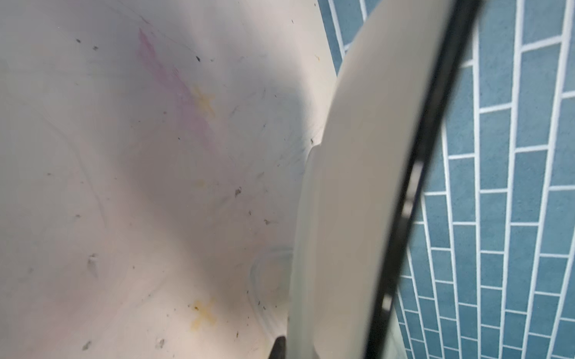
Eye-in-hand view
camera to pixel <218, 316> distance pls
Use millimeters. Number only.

182

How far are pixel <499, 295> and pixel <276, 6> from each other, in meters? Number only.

0.607

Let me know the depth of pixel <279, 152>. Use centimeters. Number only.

25.5

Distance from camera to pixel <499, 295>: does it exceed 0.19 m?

Yes.

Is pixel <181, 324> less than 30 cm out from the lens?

Yes.

